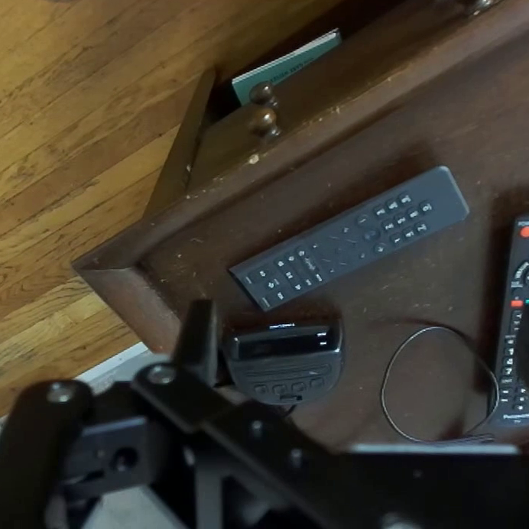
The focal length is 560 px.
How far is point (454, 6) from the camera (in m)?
0.42
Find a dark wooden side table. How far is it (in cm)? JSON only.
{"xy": [528, 117], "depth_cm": 37.8}
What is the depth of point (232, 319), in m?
0.47
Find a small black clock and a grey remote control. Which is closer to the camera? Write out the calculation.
Small black clock: pixel (287, 372), depth ≈ 45.0 cm
Grey remote control: pixel (350, 238), depth ≈ 40.3 cm
Depths: 40.3 < 45.0
Answer: grey remote control
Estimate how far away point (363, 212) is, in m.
0.39
